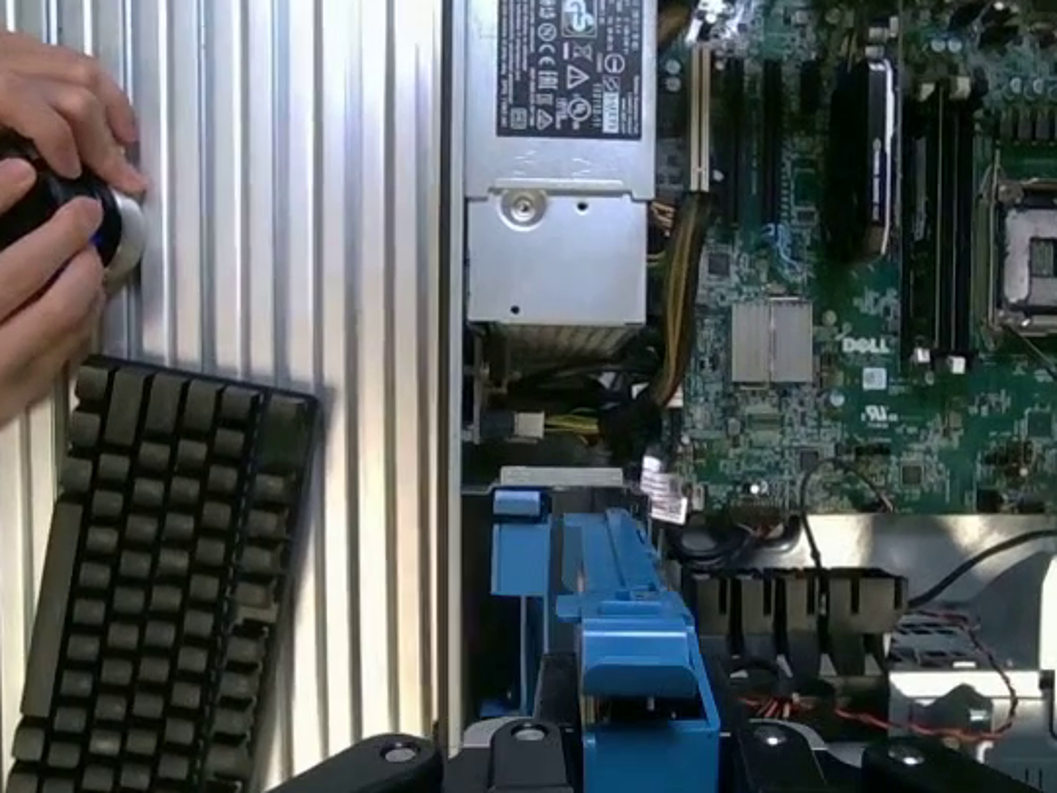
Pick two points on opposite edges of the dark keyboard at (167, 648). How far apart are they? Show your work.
Actual span ≈ 12.0 cm
Edges: (35, 625), (265, 666)
Span in pixels = √((265 − 35)² + (666 − 625)²) = 234 px
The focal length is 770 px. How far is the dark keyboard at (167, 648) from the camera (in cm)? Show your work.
Depth = focal length × actual span ÷ span in pixels = 770 × 12.0 ÷ 234 = 39.5 cm
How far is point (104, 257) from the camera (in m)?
0.404
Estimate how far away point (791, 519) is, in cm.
44.1
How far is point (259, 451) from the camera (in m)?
0.408
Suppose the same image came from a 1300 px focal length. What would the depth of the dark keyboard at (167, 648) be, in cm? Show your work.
Depth = focal length × actual span ÷ span in pixels = 1300 × 12.0 ÷ 234 = 66.7 cm
